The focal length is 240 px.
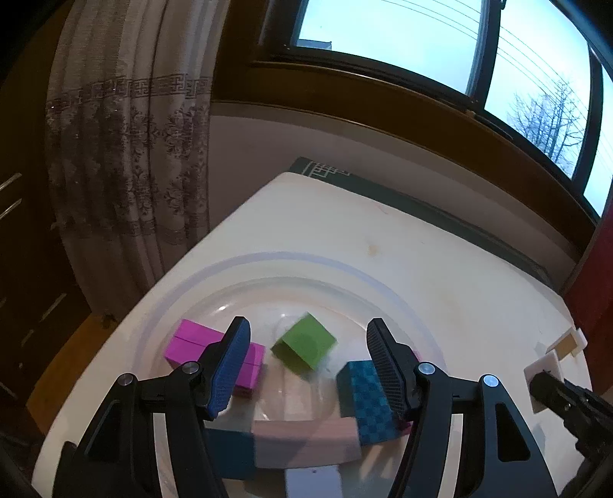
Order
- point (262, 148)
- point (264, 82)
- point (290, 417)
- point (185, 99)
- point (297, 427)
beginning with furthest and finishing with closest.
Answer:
point (262, 148)
point (264, 82)
point (185, 99)
point (290, 417)
point (297, 427)

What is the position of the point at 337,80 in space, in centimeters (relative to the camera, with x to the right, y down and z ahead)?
(6.2, -36.4, 37.5)

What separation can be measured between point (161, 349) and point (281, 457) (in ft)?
0.373

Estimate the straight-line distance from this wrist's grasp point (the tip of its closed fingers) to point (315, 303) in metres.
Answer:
0.082

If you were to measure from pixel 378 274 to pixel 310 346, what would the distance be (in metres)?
0.146

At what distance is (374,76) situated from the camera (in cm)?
41.0

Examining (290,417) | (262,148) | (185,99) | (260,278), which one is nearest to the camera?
(290,417)

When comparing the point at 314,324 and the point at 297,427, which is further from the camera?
the point at 314,324

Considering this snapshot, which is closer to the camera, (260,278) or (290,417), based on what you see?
(290,417)

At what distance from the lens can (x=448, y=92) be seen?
372 millimetres

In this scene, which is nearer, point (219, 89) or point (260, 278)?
point (260, 278)

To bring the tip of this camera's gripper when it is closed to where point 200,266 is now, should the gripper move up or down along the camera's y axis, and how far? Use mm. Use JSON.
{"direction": "up", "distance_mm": 28}

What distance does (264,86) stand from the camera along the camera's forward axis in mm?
419

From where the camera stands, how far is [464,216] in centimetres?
46.0

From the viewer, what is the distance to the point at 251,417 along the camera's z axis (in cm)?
12.7

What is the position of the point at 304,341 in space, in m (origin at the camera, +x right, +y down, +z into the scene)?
(-0.001, 0.052, 0.145)

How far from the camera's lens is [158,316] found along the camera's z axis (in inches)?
5.81

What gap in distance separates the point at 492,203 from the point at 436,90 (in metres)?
0.295

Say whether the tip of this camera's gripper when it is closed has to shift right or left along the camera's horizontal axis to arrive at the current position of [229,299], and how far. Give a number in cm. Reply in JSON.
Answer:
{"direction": "left", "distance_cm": 6.6}

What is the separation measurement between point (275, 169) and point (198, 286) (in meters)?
0.429

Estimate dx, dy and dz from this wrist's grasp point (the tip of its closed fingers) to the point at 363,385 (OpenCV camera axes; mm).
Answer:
(36, 44, 0)

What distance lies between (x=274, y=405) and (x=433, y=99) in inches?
22.26

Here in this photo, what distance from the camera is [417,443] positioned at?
4.2 centimetres

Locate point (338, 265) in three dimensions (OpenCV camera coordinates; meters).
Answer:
(0.034, 0.006, 0.256)

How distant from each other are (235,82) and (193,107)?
0.373 feet

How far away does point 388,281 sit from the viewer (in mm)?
254

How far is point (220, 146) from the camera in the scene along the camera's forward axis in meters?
0.542
